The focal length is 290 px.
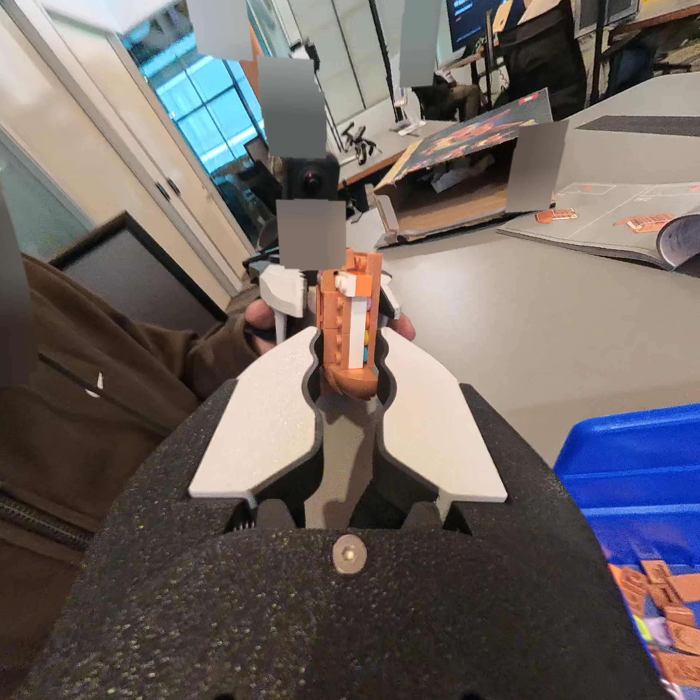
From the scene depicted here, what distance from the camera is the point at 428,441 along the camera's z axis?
0.246 ft

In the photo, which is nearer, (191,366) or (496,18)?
(191,366)

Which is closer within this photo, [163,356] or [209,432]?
[209,432]

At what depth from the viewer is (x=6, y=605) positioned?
0.467ft

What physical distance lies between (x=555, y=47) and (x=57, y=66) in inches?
129.49

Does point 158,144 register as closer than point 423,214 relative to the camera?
No

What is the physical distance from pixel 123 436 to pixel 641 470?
32.4 cm

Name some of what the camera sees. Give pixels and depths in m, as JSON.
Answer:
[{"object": "booklet", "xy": [606, 219], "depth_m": 0.317}, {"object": "box", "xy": [455, 181], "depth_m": 0.580}, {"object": "grey table", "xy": [511, 322], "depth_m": 0.275}]

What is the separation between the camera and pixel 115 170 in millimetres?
2378

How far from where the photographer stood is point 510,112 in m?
0.517

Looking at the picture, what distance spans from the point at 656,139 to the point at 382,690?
2.122 feet

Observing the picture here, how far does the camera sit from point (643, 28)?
1526 millimetres

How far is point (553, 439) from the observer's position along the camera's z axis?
189 mm

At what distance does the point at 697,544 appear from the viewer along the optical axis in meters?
0.118

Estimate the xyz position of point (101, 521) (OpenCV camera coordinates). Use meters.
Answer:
(-0.167, 0.115, 0.197)

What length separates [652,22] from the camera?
147.3 cm

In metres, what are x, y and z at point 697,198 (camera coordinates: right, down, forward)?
(0.328, -0.144, 0.278)

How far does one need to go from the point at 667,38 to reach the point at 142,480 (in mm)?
2931
